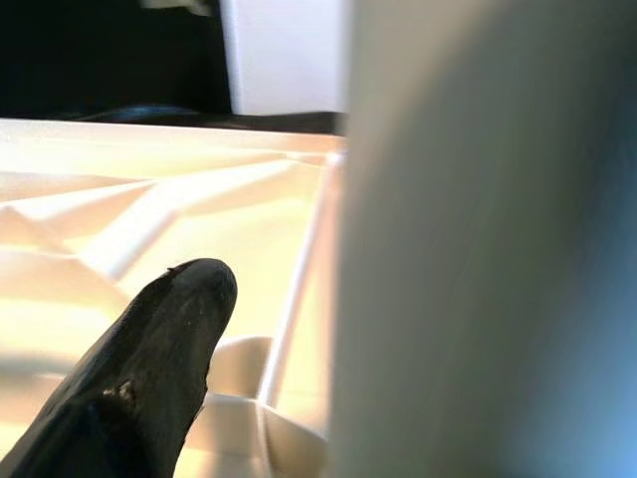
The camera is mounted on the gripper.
Query: What's the range from the camera to point (172, 380)? (Unit: m) Number only.
Result: 0.074
Query: distance camera point (197, 222)
(Unit: m) Number only.
Result: 0.203
Query: Depth estimate for point (198, 312), please. (Unit: m) Number only.
Result: 0.076
Query: How distant is point (198, 312) from point (156, 364)? (Unit: m) Number only.
Result: 0.012
Query: Camera-to-point (36, 423) range? (Unit: m) Number only.
Result: 0.061
Query: Taking 0.1 meters as the threshold, is point (154, 332) beyond it from the camera?
Result: no
